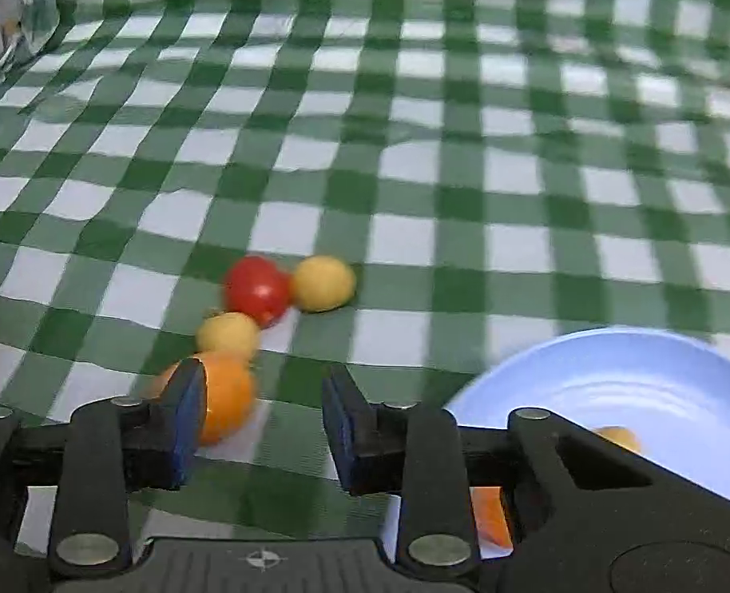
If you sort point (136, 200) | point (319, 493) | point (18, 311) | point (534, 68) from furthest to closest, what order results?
point (534, 68), point (136, 200), point (18, 311), point (319, 493)

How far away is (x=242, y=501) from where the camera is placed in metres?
0.22

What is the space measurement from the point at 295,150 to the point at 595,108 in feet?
0.72

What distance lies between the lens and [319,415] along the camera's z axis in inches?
9.84

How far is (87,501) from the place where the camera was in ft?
0.21

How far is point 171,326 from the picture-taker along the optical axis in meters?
0.27

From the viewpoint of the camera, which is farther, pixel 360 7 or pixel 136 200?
pixel 360 7

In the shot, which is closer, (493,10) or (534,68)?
(534,68)

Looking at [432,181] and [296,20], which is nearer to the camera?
[432,181]

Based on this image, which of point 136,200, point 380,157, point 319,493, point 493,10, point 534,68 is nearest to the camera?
point 319,493

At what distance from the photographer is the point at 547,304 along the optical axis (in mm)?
286

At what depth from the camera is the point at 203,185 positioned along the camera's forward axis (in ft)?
1.09

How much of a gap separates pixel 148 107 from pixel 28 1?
0.20 metres

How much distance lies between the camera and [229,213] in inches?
12.66

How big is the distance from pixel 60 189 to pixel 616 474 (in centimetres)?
34.3

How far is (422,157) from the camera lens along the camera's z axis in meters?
0.35

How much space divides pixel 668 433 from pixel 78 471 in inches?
9.53

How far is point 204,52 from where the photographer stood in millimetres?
432

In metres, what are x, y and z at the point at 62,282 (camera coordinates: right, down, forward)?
(-0.155, -0.005, 0.280)

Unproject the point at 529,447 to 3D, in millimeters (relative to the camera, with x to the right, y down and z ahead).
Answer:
(25, 23, 86)

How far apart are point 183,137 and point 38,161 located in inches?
3.93

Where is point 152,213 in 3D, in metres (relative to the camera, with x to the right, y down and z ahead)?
(-0.119, -0.046, 0.317)

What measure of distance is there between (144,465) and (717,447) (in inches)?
9.57
